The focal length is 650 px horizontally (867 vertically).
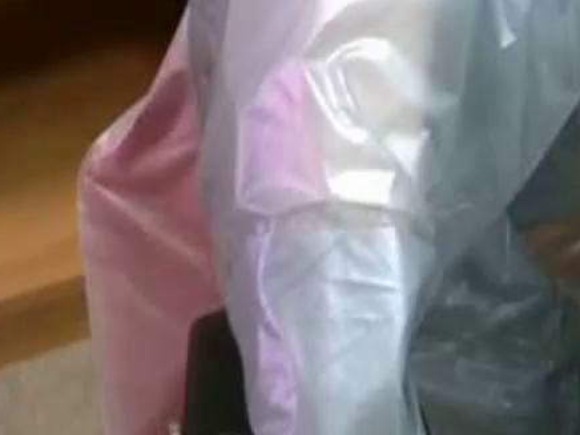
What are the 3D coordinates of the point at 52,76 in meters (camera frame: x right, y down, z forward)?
(-0.210, -0.093, 0.569)

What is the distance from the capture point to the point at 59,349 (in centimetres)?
49.3

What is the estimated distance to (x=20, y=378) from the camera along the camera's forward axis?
479 millimetres

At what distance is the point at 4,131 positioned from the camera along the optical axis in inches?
20.79

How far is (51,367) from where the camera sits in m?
0.48

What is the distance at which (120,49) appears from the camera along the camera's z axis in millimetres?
590

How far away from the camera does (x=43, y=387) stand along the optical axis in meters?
0.48

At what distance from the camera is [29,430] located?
0.46m

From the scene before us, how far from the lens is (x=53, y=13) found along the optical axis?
2.041 ft

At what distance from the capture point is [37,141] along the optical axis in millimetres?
522
